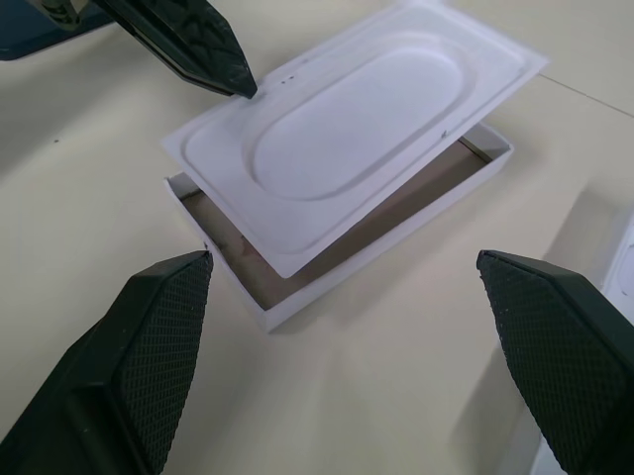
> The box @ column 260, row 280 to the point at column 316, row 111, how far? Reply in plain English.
Best guess: 3 inches.
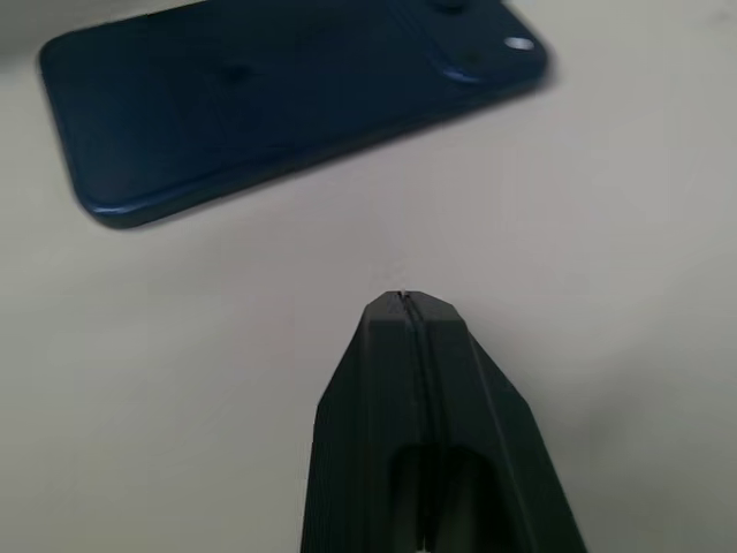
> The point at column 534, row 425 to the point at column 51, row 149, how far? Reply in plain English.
Best guess: 6 inches.
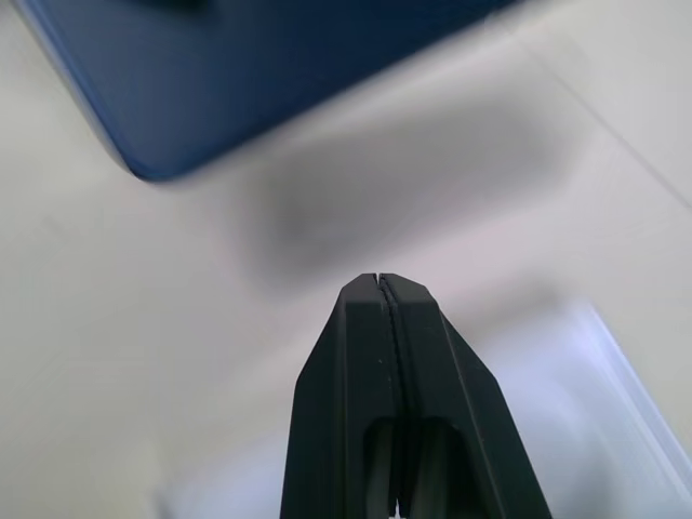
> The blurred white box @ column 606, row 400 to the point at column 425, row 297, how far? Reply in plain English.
Best guess: 5 inches.
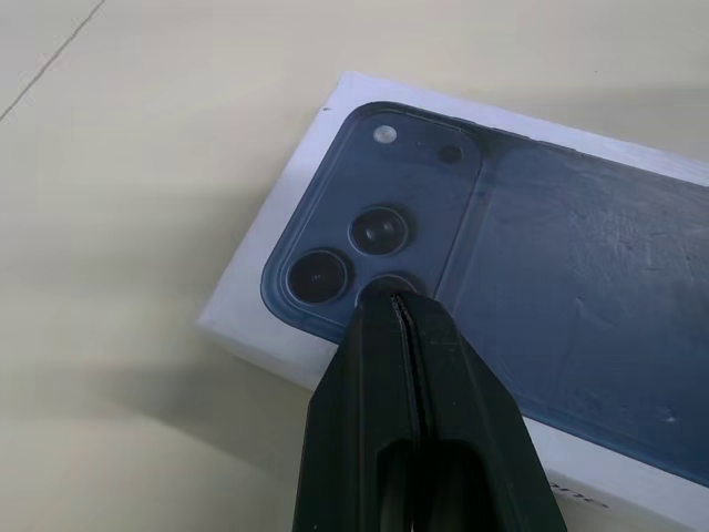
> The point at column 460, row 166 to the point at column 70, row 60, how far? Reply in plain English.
Best guess: 6 inches.
